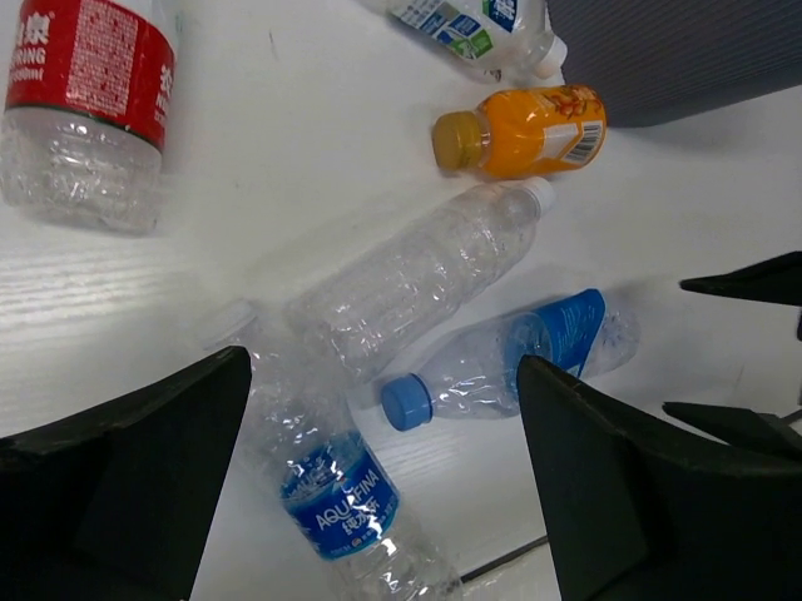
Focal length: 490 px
### If tape were laid horizontally from the left edge of the picture, which would it reach only using more tape, the orange bottle at x=521, y=132 or the blue-labelled bottle at x=307, y=453?
The orange bottle

### To make the orange bottle at x=521, y=132's bounding box enclose the blue-labelled bottle at x=307, y=453 as well, do you extend it on the left or right side?
Left

